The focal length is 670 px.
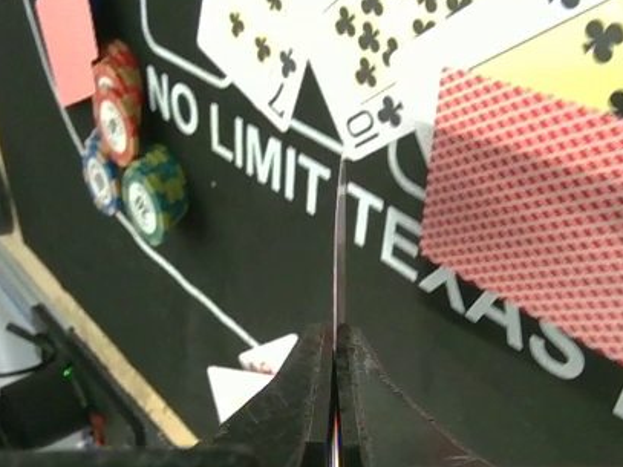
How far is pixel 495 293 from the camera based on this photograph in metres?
0.199

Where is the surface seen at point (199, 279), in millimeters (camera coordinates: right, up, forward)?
(-59, -24, 355)

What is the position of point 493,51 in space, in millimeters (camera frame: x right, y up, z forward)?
(48, 48, 174)

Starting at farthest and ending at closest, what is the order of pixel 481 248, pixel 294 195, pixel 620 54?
1. pixel 294 195
2. pixel 481 248
3. pixel 620 54

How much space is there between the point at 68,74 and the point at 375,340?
0.825ft

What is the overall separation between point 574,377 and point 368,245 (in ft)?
0.277

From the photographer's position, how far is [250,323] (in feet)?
1.076

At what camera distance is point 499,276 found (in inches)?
7.68

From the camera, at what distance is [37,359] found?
65.0cm

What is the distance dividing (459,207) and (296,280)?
10.2 centimetres

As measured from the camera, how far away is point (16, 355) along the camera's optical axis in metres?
0.747

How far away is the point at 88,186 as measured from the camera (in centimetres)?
43.8

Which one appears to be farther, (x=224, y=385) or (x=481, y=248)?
(x=224, y=385)

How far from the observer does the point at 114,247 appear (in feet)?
1.441

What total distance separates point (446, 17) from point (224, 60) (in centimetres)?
11.5

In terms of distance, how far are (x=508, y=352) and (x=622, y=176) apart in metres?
0.069

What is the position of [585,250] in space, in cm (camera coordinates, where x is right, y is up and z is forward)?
(7.2, -0.4, 17.0)

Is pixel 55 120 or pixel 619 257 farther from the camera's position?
pixel 55 120

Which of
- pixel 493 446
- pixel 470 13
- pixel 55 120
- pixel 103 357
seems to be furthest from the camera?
pixel 103 357

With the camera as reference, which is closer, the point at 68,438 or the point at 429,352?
the point at 429,352

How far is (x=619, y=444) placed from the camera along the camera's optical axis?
181 mm

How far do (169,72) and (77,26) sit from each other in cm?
7.9

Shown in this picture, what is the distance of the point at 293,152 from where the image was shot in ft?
0.839
